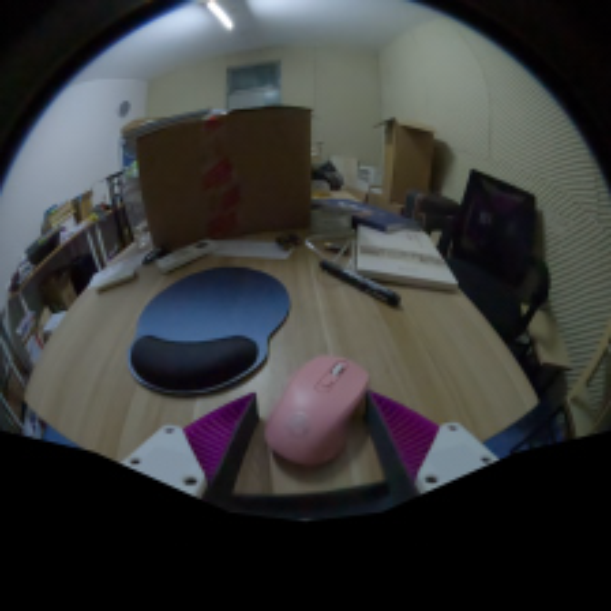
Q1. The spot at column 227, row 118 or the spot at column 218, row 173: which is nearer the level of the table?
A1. The spot at column 218, row 173 is lower.

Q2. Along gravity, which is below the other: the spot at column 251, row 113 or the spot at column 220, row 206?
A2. It's the spot at column 220, row 206.

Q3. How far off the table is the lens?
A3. The camera is at 19.2 cm.

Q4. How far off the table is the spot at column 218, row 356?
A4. It's 1.8 cm up.

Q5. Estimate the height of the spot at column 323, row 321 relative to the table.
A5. Its height is 0.0 cm.

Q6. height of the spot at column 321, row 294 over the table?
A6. It's 0.0 cm up.

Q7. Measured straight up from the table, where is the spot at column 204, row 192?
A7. Its height is 12.3 cm.

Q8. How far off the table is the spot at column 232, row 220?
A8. Its height is 4.0 cm.

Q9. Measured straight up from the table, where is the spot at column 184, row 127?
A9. Its height is 29.6 cm.

